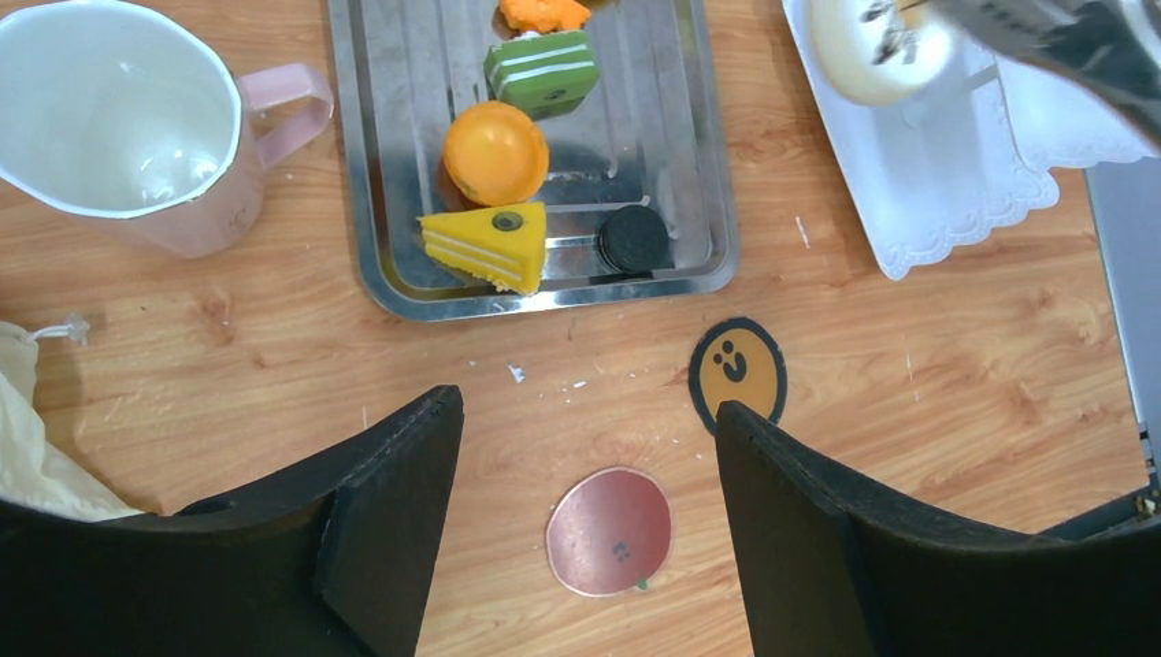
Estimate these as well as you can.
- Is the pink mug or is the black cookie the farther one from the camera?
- the black cookie
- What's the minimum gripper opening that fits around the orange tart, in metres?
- 0.061 m
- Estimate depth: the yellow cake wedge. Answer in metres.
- 0.329 m
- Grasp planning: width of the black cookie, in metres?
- 0.049 m
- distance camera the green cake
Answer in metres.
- 0.362 m
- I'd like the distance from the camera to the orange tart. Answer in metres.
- 0.344 m
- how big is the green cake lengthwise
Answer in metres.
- 0.069 m
